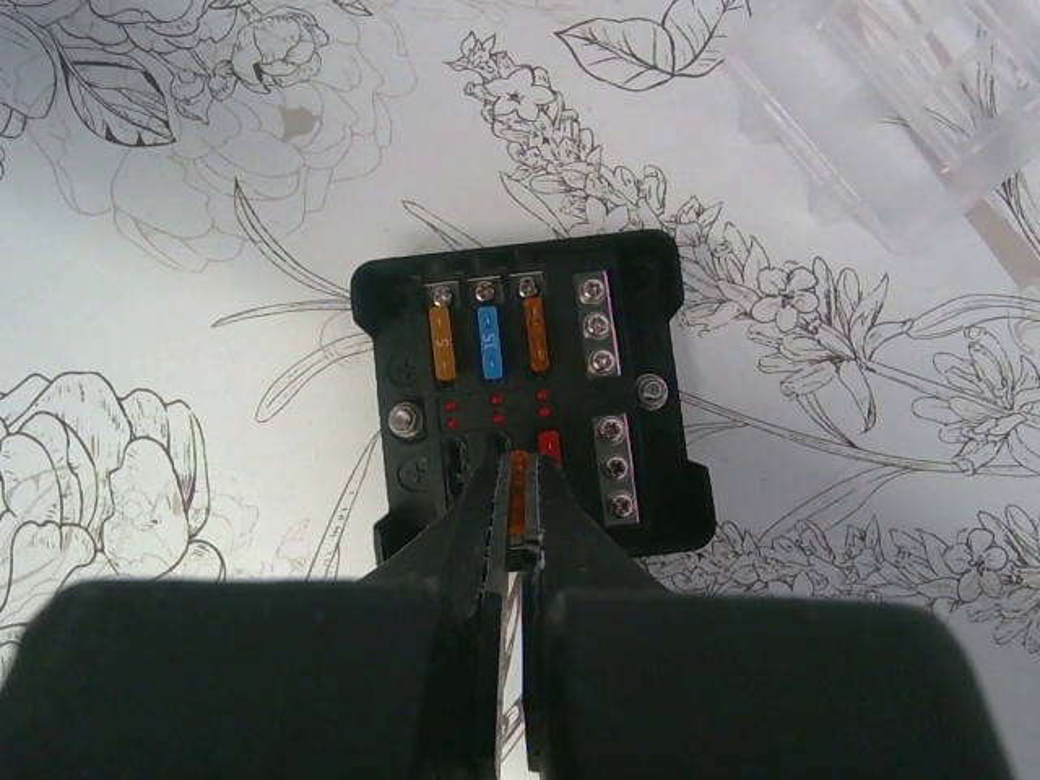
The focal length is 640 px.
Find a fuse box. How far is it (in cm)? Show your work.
Pixel: (628, 348)
Opposite edges: (380, 419), (678, 389)
Span in pixels = √((678 − 380)² + (419 − 389)²) = 300 px
Actual span ≈ 8.1 cm
Depth = focal length × actual span / span in pixels = 640 × 8.1 / 300 = 17.3 cm
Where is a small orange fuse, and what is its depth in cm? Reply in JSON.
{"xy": [519, 498], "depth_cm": 11.3}
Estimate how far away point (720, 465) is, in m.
0.198
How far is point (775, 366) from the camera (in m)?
0.200
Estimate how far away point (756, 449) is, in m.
0.198
